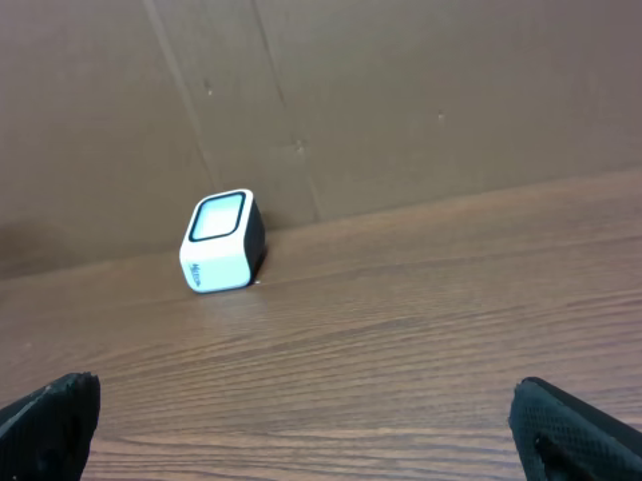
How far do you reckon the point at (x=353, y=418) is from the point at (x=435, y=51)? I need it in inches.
16.9 in.

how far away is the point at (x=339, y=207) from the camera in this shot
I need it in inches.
25.3 in.

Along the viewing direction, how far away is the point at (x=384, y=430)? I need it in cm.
30.3 cm.

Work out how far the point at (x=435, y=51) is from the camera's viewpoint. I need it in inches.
20.7 in.

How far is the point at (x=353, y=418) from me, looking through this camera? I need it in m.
0.319 m.

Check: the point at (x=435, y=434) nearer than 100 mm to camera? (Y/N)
N.

